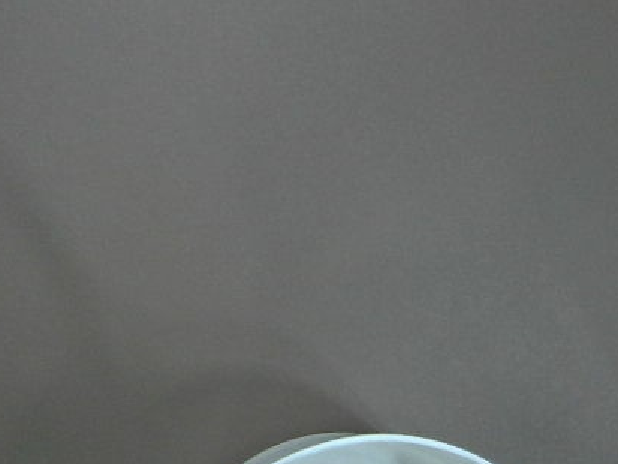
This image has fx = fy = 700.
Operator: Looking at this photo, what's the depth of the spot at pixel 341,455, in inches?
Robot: 8.6
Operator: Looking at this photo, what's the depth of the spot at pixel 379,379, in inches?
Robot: 8.9
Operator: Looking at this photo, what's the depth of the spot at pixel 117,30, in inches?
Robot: 8.2
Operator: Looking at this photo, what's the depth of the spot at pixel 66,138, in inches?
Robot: 8.1
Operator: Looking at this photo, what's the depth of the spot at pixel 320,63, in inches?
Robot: 8.8
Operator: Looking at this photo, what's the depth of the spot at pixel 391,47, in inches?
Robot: 9.1
